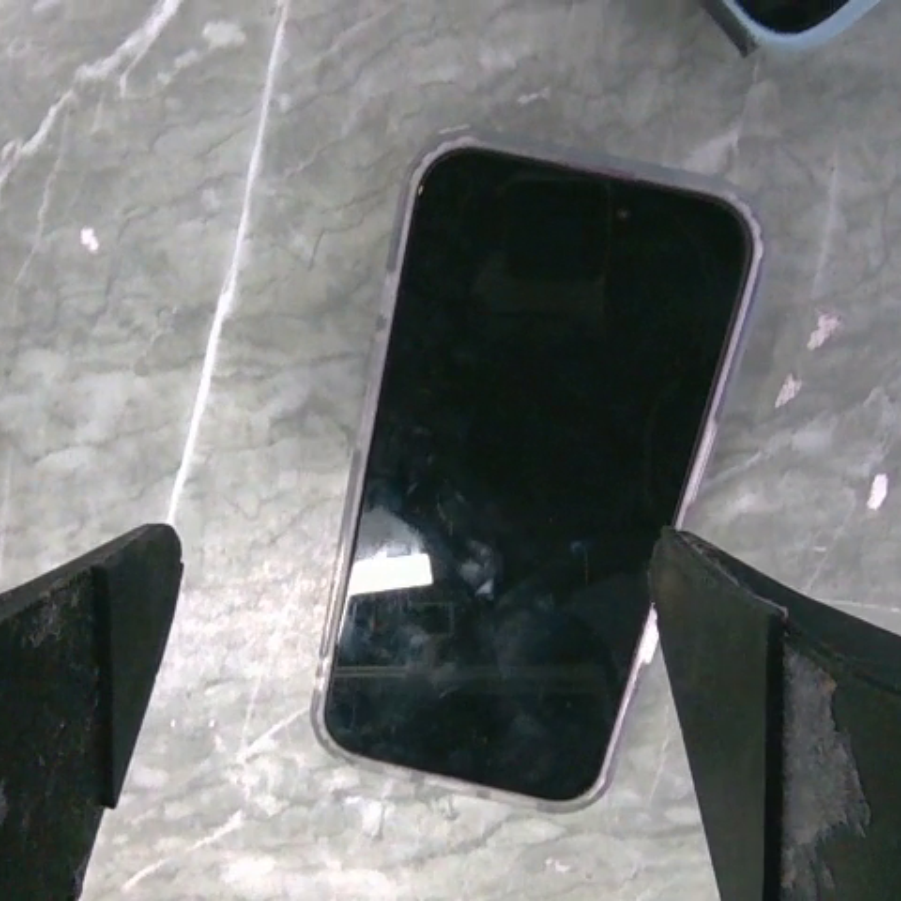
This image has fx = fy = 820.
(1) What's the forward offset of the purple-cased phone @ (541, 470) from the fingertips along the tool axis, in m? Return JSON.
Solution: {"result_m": 0.029}
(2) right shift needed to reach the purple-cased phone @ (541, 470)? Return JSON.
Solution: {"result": true}
